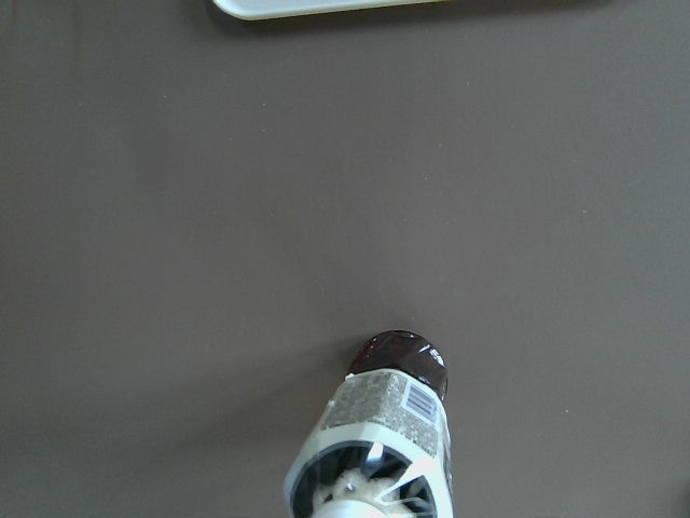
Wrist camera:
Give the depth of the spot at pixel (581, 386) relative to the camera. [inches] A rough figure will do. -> Around 13 inches
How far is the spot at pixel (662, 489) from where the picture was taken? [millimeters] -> Around 326 millimeters
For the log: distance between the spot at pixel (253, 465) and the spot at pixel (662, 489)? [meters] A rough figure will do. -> Around 0.28 meters
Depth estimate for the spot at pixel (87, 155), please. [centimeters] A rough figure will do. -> Around 39 centimeters
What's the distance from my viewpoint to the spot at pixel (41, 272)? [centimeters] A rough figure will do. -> Around 40 centimeters
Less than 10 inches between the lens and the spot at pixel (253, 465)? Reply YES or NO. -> NO
